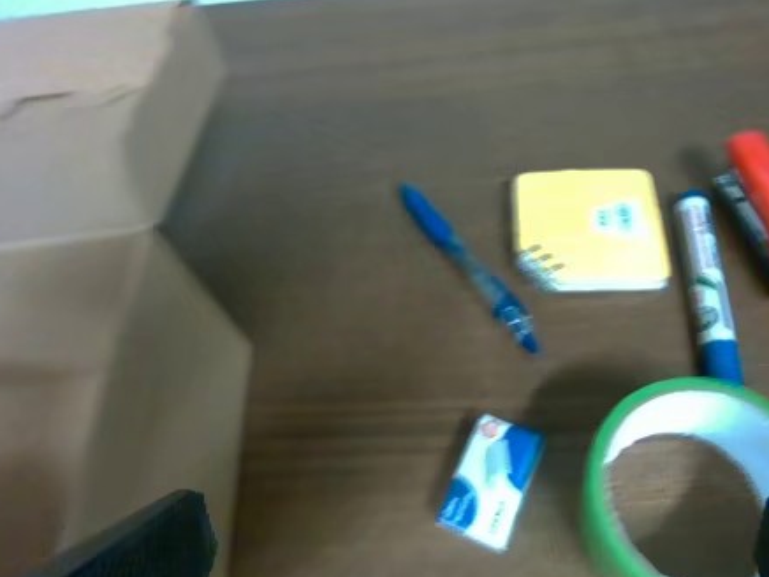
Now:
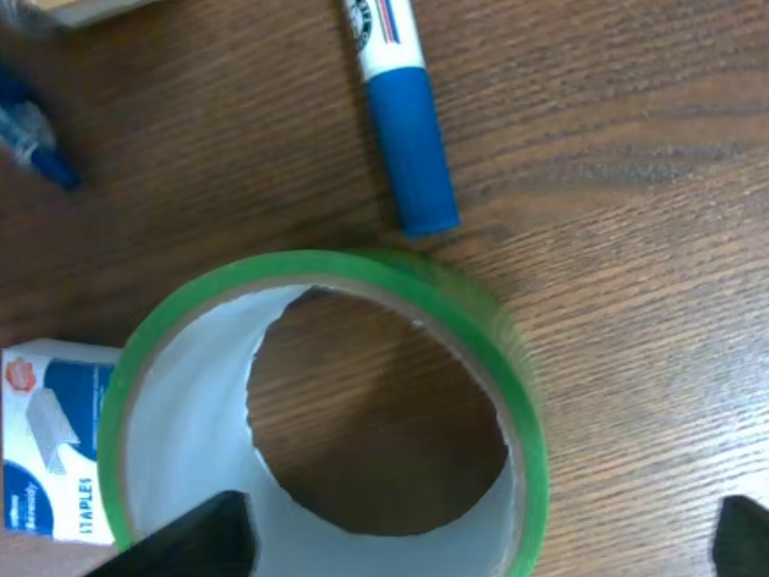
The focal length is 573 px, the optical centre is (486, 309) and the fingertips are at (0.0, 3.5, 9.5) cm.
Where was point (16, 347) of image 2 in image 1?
[487, 417]
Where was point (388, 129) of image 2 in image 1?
[715, 366]
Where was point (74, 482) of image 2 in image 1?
[498, 498]
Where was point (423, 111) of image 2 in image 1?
[733, 362]
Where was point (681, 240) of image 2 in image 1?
out of view
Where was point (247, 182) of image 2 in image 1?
[625, 375]
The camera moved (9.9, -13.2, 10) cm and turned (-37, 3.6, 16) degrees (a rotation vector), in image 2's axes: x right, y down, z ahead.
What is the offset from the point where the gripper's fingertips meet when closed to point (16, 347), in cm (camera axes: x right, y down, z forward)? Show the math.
Match in image 1: (487, 417)
Lens distortion: small
Without the rotation = (487, 417) rotated by (37, -3.6, -16) degrees = (424, 31)
Disparity in x = 424 - 16 = 408 px
Pixels from centre = 424 - 486 = -62 px
Depth = (focal length · move right - pixels from centre · move ahead) / disparity = (573 · 9.9 - (-62) · 10) / 408 = (5672.7 - (-620)) / 408 = 6292.7 / 408 = 15.4 cm
Right of the camera ≈ -12.8 cm
Down from the camera ≈ 1.0 cm
Offset = (right, down, depth) - fingertips = (-12.8, 1.0, 15.4) - (0.0, 3.5, 9.5) = (-12.8, -2.5, 5.9) cm
Between the fingers? no
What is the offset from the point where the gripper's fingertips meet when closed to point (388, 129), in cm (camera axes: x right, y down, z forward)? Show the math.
Match in image 1: (715, 366)
Lens distortion: small
Without the rotation = (715, 366) rotated by (37, -3.6, -16) degrees = (664, -110)
Disparity in x = 664 - 388 = 276 px
Pixels from centre = 664 - 486 = 178 px
Depth = (focal length · move right - pixels from centre · move ahead) / disparity = (573 · 9.9 - 178 · 10) / 276 = (5672.7 - 1780) / 276 = 3892.7 / 276 = 14.1 cm
Right of the camera = (x - centre x) · depth / focal length = (388 - 486) · 14.1 / 573 = -2.4 cm
Down from the camera = (y - centre y) · depth / focal length = (129 - 309) · 14.1 / 573 = -4.4 cm
Offset = (right, down, depth) - fingertips = (-2.4, -4.4, 14.1) - (0.0, 3.5, 9.5) = (-2.4, -7.9, 4.6) cm
Between the fingers? no
